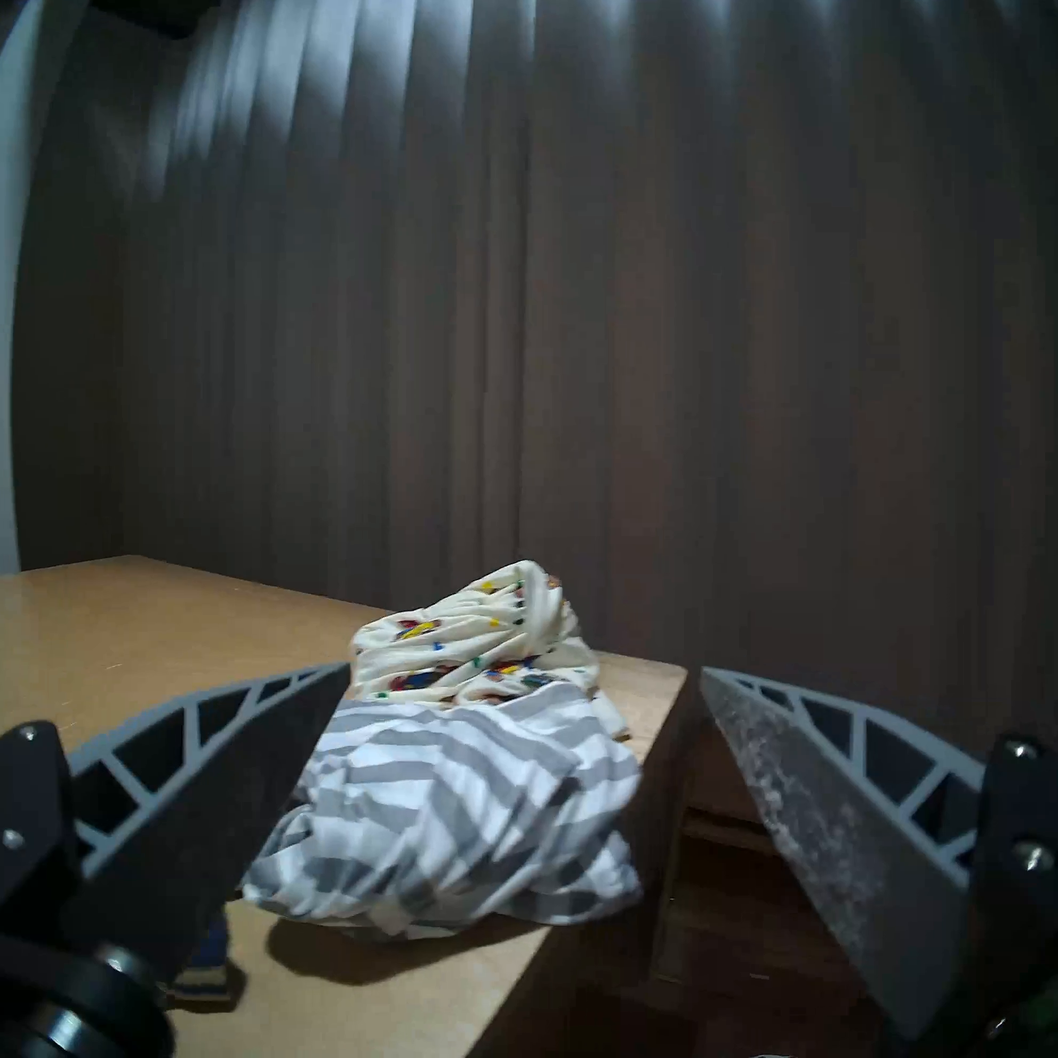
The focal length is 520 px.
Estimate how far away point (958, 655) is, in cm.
86.1
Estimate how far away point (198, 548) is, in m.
1.717
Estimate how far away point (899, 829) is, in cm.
5.4
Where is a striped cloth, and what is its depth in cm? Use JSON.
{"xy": [431, 820], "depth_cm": 21.8}
